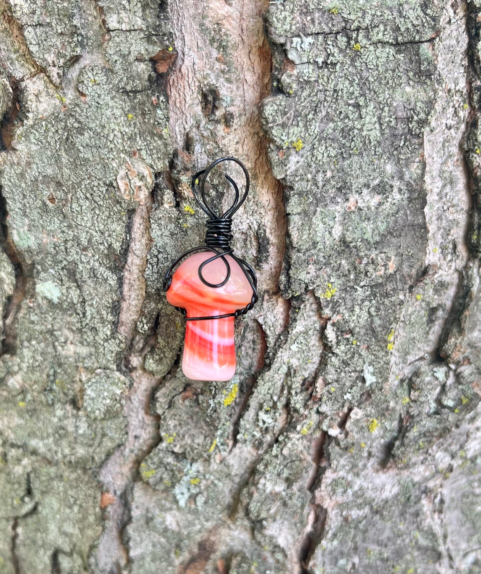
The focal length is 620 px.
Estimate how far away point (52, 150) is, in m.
0.17
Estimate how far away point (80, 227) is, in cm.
17.2
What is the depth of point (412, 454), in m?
0.19
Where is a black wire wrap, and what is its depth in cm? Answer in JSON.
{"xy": [217, 239], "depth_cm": 16.5}
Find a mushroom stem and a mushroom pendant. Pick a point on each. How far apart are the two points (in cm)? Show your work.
Mushroom stem: at (209, 349), depth ≈ 16.4 cm
Mushroom pendant: at (212, 289), depth ≈ 15.8 cm
Gap across the image ≈ 1.6 cm
Depth gap = 16.4 - 15.8 = 0.6 cm
Distance = √(gap across the image² + depth gap²) = √(1.6² + 0.6²) = 1.7 cm
